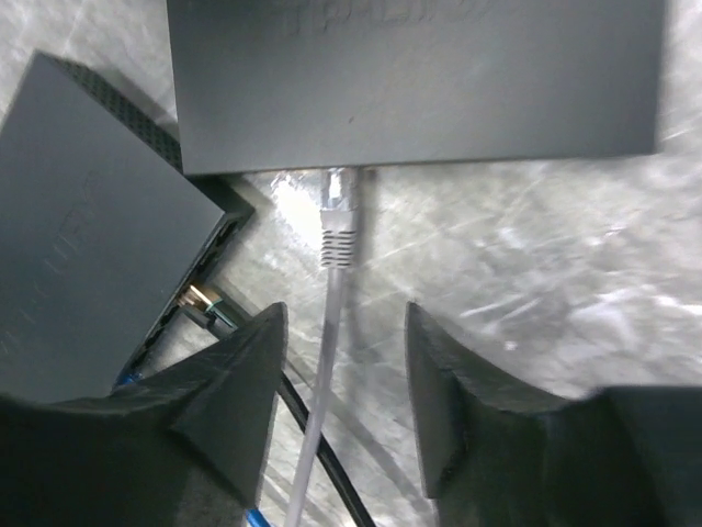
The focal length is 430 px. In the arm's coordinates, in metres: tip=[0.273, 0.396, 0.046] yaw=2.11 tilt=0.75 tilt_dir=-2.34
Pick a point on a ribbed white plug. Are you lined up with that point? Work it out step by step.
Ribbed white plug: pixel (338, 210)
Spot straight below the gripper: (365, 294)
Error right in the picture ≈ -0.007 m
Error up in the picture ≈ 0.035 m
Picture right, in the arm's axes = (cos(yaw), sin(yaw)) = (cos(2.11), sin(2.11)) = (-0.513, 0.858)
Picture up, in the arm's axes = (-sin(yaw), cos(yaw)) = (-0.858, -0.513)
Move = error right * picture right + error up * picture up = -0.007 * (-0.513, 0.858) + 0.035 * (-0.858, -0.513) = (-0.026, -0.024) m
New position = tip + move = (0.273, 0.396) + (-0.026, -0.024) = (0.247, 0.372) m
Distance to move = sqrt((-0.026)^2 + (-0.024)^2) = 0.035 m
Lined up (within 0.02 m)? 0.035 >= 0.02, so no
